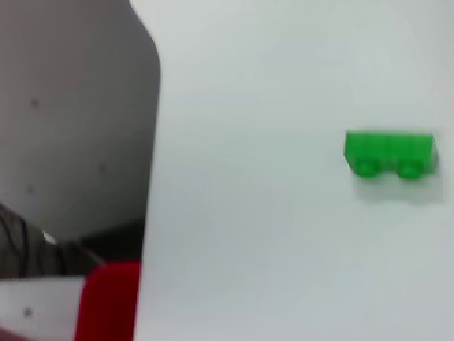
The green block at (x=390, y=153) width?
15 mm
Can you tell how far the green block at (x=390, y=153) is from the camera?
298 mm
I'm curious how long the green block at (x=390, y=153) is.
33 mm
